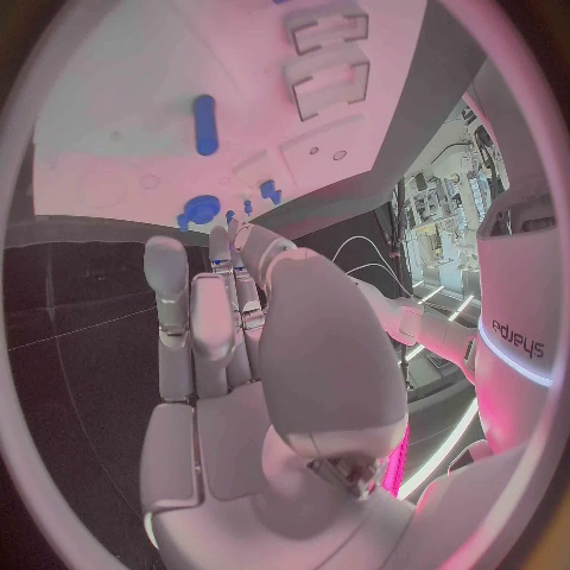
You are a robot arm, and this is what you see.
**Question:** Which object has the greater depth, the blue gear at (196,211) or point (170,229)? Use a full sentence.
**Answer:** Of the blue gear at (196,211) and point (170,229), the more distant from the viewpoint is point (170,229).

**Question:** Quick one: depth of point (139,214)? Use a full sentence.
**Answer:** Measured from the camera, point (139,214) is 18.1 centimeters away.

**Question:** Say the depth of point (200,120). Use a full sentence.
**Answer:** Along the camera's viewing axis, point (200,120) is 8.3 centimeters out.

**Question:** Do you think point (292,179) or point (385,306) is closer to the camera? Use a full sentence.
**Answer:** Weighing point (292,179) against point (385,306) for camera distance, the nearer is point (292,179).

